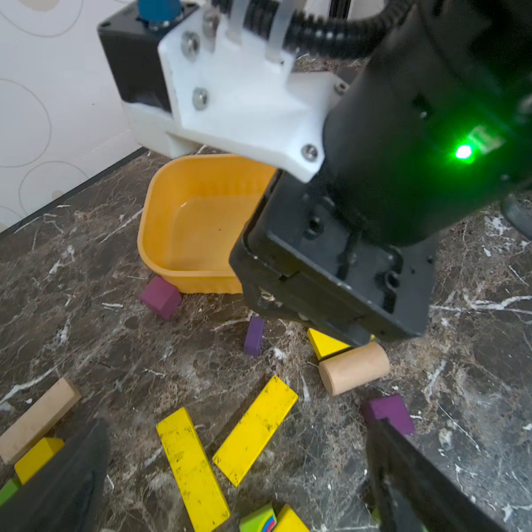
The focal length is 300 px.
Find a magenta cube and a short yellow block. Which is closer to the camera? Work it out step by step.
Magenta cube: pixel (162, 298), depth: about 32.4 cm
Short yellow block: pixel (24, 468), depth: about 25.4 cm
Comparison: 25.4 < 32.4
Answer: short yellow block
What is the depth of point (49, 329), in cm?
34.5
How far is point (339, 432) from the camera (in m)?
0.280
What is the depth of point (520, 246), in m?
0.363
